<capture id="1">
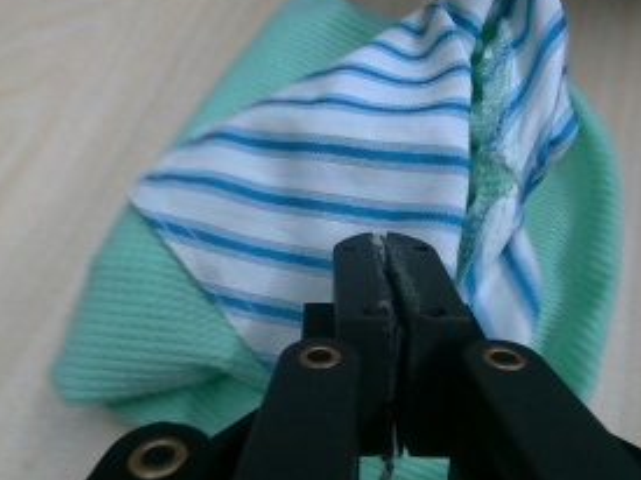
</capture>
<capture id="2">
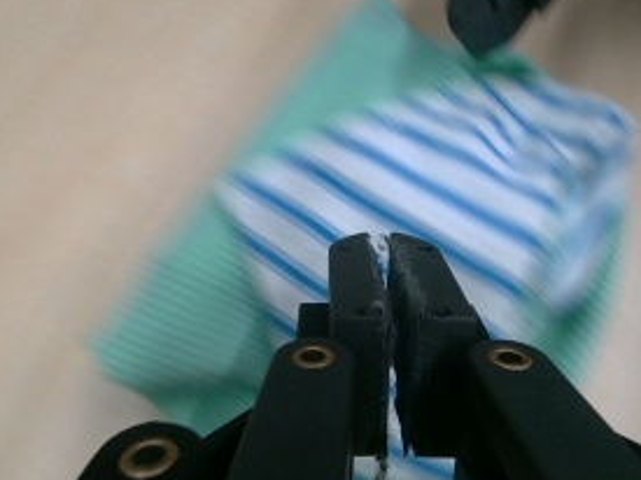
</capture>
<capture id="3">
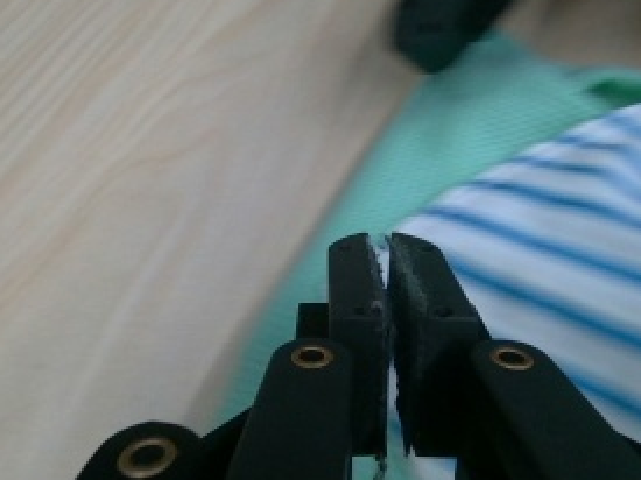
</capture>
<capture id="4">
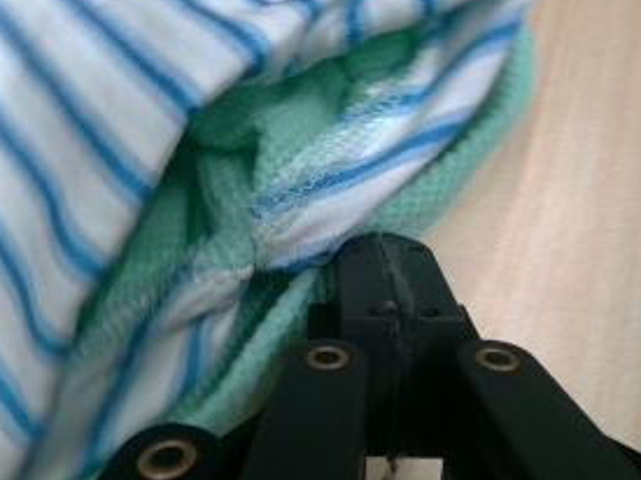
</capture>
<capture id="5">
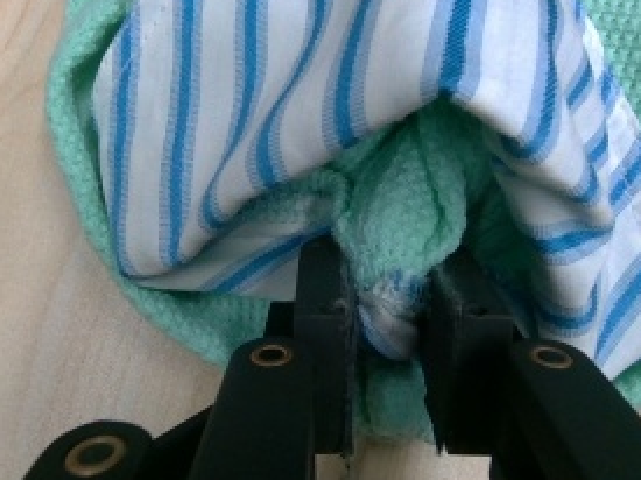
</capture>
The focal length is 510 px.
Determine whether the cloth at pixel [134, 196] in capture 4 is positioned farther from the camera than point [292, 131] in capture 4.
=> No
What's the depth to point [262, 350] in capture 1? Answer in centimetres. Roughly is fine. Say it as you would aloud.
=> Eleven centimetres
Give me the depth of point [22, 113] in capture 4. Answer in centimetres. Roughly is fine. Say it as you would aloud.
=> Nine centimetres
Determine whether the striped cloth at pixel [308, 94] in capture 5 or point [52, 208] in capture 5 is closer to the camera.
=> The striped cloth at pixel [308, 94] in capture 5
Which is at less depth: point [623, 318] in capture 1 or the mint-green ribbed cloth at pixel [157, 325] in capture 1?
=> The mint-green ribbed cloth at pixel [157, 325] in capture 1
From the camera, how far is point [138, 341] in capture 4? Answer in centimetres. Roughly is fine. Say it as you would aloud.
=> Nine centimetres
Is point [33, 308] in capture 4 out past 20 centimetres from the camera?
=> No
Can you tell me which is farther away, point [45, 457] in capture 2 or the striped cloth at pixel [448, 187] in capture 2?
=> The striped cloth at pixel [448, 187] in capture 2
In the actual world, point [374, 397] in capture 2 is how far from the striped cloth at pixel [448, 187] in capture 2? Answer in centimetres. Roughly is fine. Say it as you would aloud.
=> Twelve centimetres
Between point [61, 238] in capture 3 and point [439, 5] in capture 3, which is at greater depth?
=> Point [61, 238] in capture 3
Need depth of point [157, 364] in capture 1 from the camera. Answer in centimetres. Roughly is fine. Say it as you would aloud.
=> Twelve centimetres
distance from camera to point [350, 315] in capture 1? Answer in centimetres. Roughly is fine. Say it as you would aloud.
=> Eight centimetres
